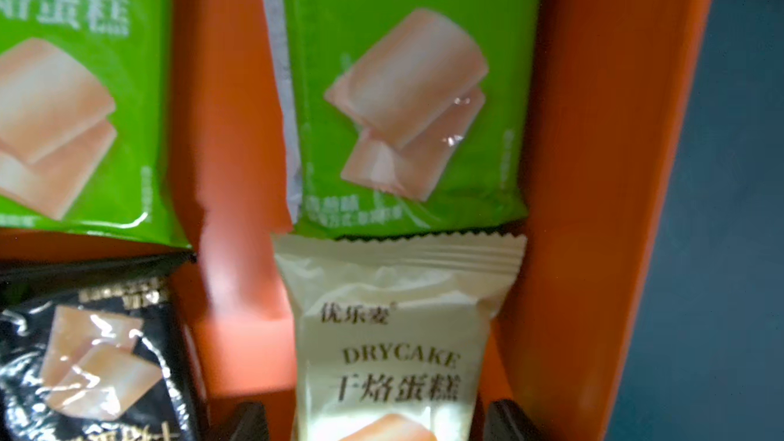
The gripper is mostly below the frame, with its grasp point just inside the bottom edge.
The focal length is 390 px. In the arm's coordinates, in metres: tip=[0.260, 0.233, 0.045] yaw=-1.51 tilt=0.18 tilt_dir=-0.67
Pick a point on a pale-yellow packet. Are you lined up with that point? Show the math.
Pale-yellow packet: pixel (386, 377)
Going straight down, the gripper lands at: (379, 424)
Gap right in the picture ≈ 0.002 m
Gap up in the picture ≈ 0.013 m
Picture right, in the arm's axes = (cos(yaw), sin(yaw)) = (cos(-1.51), sin(-1.51)) = (0.061, -0.998)
Picture up, in the arm's axes = (-sin(yaw), cos(yaw)) = (0.998, 0.061)
Move = gap right · picture right + gap up · picture up = 0.002 · (0.061, -0.998) + 0.013 · (0.998, 0.061) = (0.013, -0.001) m
Goal = tip + move = (0.260, 0.233) + (0.013, -0.001) = (0.273, 0.232) m
Length of the move = √(0.013² + (-0.001)²) = 0.013 m
Lined up (within 0.02 m)? 0.013 < 0.02, so yes
